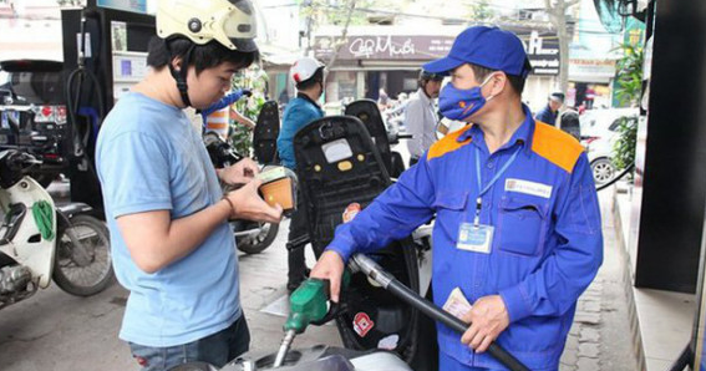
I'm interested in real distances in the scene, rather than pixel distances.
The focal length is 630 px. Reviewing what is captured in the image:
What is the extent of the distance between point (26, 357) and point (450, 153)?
3300 millimetres

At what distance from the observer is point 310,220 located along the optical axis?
365cm

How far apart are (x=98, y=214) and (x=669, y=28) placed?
454cm

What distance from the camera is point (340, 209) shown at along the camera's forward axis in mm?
3591

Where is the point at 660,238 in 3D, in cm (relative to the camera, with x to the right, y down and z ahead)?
(206, 35, 420)

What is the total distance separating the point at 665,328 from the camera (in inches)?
146

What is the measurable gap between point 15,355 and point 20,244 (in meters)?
0.81

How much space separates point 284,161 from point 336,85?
2709 centimetres

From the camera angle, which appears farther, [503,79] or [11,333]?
[11,333]

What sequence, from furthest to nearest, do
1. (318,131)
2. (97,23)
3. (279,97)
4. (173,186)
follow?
(279,97), (97,23), (318,131), (173,186)

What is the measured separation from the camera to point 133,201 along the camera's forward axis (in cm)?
154

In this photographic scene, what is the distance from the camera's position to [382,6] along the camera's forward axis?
30.4 meters

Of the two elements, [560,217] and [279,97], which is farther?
[279,97]

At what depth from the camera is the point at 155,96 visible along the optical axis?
1.71m

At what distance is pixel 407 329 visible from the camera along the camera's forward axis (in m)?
3.34

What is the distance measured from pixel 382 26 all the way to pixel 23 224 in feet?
86.6

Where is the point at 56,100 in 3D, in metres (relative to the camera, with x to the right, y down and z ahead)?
(-4.11, -1.18, 8.73)

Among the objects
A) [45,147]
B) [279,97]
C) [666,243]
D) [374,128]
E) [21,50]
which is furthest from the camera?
[279,97]

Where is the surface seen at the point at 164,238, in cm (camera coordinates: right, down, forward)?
(-47, 13, 158)

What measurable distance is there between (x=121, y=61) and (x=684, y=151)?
511 centimetres

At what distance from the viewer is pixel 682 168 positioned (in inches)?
161

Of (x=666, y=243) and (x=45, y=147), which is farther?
(x=45, y=147)

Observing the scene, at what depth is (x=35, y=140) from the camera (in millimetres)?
8743
